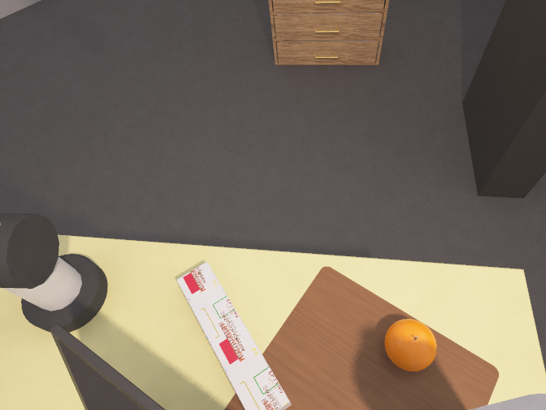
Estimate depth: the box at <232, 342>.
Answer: 49 cm
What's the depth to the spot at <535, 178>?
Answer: 152 cm
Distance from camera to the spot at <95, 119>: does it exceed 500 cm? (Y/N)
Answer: N
